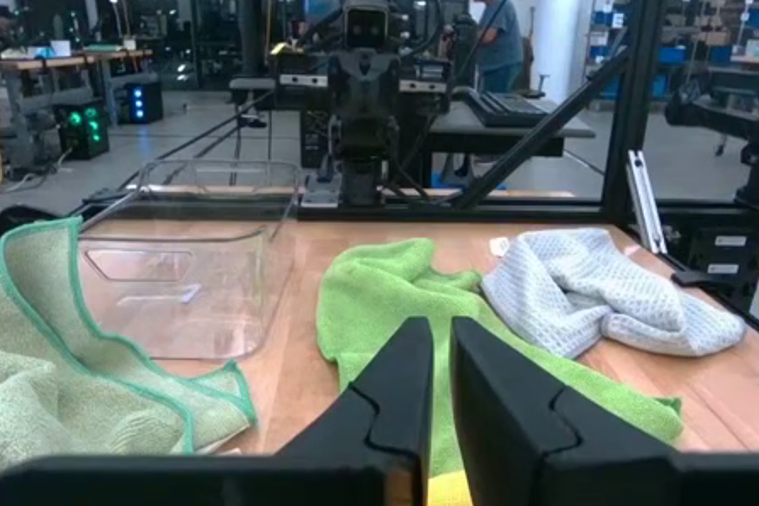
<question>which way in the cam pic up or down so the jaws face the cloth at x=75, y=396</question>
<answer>down</answer>
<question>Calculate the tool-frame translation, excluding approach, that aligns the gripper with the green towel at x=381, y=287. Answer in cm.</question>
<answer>2.0 to the left; 12.6 down</answer>
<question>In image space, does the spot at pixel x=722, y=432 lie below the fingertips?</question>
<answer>yes</answer>
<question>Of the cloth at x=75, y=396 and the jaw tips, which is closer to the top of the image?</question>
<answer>the jaw tips</answer>
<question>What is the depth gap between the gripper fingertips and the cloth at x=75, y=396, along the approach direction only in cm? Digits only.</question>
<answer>19.0</answer>
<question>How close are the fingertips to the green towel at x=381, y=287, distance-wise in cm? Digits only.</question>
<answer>33.9</answer>
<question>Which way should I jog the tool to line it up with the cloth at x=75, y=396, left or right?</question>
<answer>left</answer>
